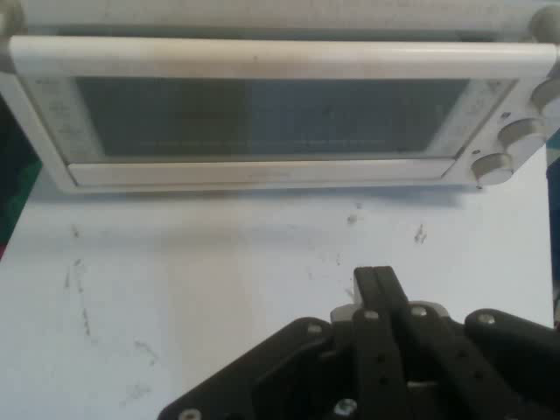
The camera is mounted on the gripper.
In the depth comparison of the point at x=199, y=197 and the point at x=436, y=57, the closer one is the point at x=436, y=57.
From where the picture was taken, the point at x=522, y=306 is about 569 millimetres away.
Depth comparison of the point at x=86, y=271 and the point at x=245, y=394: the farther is the point at x=86, y=271.
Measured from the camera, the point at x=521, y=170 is 645 millimetres away.
